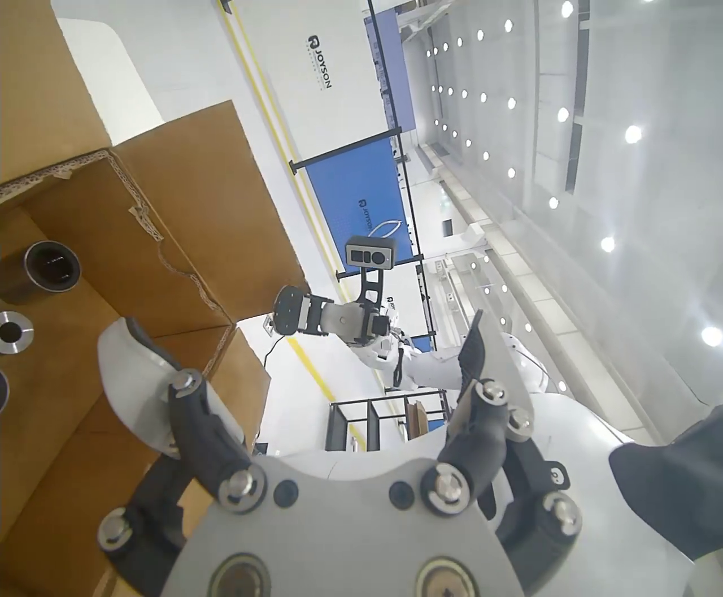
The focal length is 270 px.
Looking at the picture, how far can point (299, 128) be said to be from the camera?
241.6cm

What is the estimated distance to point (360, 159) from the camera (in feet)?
8.46

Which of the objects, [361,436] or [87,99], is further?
[361,436]

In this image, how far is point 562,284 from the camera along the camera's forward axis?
5495mm

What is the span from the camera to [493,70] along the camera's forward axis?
5.89 metres

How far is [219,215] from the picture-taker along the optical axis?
27.8cm

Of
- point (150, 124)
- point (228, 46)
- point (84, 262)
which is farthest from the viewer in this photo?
point (228, 46)

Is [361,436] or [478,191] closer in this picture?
[361,436]

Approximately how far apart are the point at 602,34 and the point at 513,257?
412.4 centimetres

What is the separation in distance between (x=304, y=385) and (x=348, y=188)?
1.99 metres

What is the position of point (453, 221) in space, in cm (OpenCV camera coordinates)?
(291.7, -220.5, 722.1)

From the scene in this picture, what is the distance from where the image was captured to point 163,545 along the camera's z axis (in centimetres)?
6.6

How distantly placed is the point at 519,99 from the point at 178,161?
309.52 inches

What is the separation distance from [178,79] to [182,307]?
173.3cm

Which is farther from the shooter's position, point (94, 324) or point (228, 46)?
point (228, 46)

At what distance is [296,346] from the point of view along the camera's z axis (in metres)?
2.24

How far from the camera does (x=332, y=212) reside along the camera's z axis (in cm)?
299.7

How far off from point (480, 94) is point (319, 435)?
852.9 cm

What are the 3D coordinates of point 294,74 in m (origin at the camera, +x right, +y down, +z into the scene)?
(-0.419, -1.879, 2.137)

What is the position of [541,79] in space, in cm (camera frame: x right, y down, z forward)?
(388.9, -441.6, 494.7)

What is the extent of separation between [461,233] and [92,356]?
300.07 inches

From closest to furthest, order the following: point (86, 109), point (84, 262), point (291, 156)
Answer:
point (86, 109) → point (84, 262) → point (291, 156)

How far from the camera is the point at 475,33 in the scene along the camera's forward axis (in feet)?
19.44
